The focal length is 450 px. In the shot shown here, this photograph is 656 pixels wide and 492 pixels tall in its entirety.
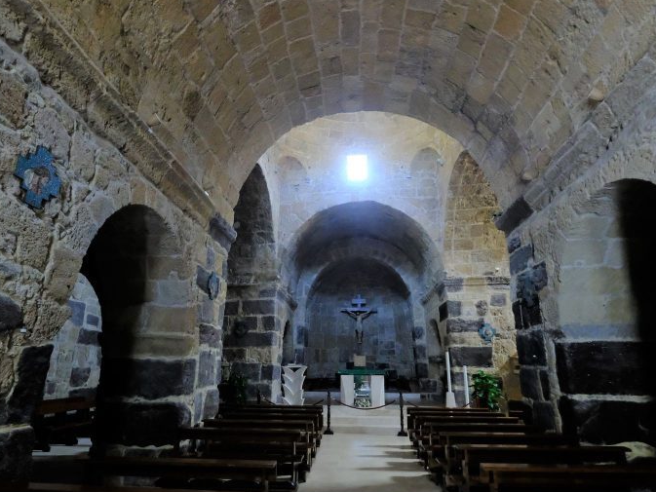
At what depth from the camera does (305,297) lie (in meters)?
13.0

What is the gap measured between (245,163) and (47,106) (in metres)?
2.94

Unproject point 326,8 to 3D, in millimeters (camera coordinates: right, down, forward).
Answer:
(-17, -1951, 3657)

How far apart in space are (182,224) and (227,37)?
1.59 m

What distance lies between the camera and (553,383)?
3827mm

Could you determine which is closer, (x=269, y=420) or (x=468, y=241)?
(x=269, y=420)

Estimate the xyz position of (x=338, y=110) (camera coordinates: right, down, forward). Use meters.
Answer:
(0.13, -1.62, 5.33)

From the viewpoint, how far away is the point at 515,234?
15.4 ft

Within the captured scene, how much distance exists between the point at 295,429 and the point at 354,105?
142 inches

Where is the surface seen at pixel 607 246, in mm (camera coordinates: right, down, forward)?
(2265, 0, 3653)

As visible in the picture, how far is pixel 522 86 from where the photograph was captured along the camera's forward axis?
370cm

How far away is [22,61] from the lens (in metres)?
2.08

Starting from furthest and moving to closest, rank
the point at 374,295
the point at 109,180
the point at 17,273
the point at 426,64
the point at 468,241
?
1. the point at 374,295
2. the point at 468,241
3. the point at 426,64
4. the point at 109,180
5. the point at 17,273

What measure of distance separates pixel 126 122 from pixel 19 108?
80 cm

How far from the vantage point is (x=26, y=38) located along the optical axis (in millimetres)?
2066

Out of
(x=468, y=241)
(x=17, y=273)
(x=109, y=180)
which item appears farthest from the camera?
(x=468, y=241)

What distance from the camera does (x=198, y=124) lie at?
3895mm

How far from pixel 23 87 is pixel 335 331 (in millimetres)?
14085

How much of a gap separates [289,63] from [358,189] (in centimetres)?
584

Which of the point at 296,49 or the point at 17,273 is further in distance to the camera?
the point at 296,49

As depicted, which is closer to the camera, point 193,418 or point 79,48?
point 79,48

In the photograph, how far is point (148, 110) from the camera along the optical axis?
3.14 m

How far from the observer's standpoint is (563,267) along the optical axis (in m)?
3.70
